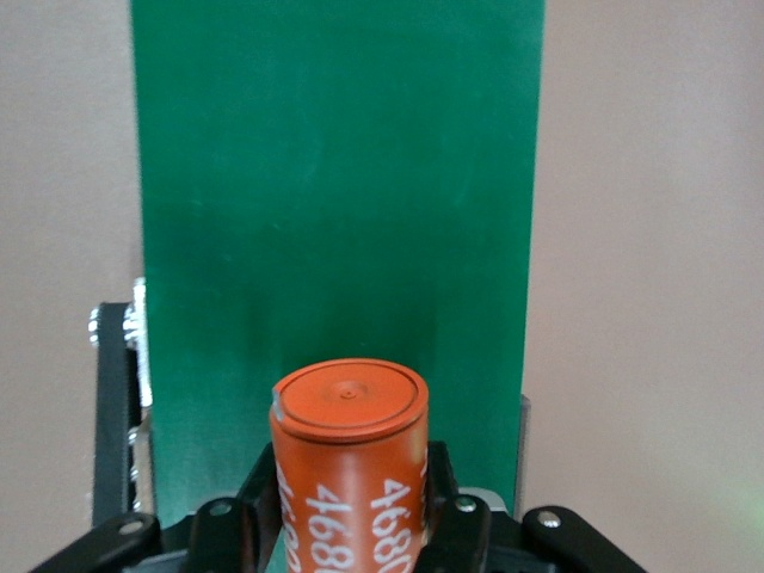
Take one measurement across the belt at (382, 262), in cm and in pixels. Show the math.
Real span ≈ 14.4 cm
Opposite edges: (145, 262), (529, 262)
Span in the image = 529 − 145 = 384 px
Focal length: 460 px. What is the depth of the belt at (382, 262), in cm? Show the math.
Depth = focal length × real span ÷ span in the image = 460 × 14.4 ÷ 384 = 17.2 cm
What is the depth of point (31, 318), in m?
0.215
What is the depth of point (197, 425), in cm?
17.3
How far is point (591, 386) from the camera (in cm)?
29.7
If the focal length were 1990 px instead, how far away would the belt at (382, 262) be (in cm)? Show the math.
Depth = focal length × real span ÷ span in the image = 1990 × 14.4 ÷ 384 = 74.6 cm
